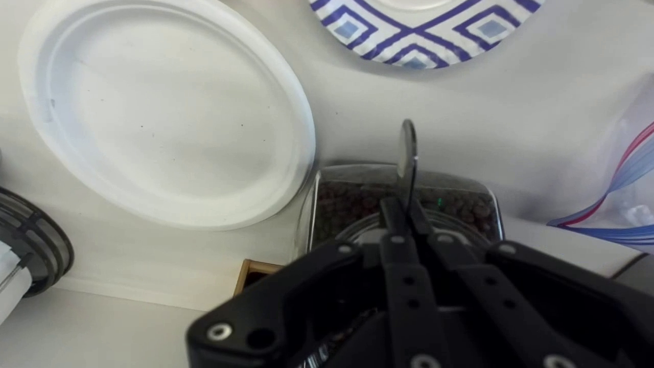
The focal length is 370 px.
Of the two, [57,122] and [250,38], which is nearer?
[250,38]

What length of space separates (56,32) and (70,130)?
0.287ft

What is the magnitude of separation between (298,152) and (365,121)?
0.195ft

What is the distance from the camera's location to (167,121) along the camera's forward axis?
31.4 cm

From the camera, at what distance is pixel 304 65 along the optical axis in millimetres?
279

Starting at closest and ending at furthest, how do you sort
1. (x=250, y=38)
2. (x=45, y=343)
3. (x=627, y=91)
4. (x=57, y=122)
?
(x=250, y=38) → (x=627, y=91) → (x=57, y=122) → (x=45, y=343)

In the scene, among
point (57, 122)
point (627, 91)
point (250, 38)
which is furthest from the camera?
point (57, 122)

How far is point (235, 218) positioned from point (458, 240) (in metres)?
0.27

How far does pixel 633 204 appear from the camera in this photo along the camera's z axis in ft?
1.11

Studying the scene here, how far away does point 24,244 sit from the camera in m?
0.38

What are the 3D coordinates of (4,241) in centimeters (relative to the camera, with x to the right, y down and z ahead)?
(-31.5, 5.4, 36.4)

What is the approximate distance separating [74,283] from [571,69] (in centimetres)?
57.3

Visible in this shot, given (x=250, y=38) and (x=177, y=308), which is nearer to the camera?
(x=250, y=38)

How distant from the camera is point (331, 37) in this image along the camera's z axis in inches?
10.42

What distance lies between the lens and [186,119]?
0.31m

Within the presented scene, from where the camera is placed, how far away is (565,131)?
301 mm

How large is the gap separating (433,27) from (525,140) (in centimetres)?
13.1

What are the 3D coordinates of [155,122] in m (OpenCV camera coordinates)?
(-0.147, -0.053, 0.315)

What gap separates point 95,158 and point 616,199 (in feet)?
1.53

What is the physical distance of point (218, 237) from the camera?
1.317ft

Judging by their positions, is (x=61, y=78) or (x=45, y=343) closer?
(x=61, y=78)

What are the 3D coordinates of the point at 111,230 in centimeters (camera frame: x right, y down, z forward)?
(-23.6, 4.9, 40.5)

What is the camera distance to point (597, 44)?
0.845 feet
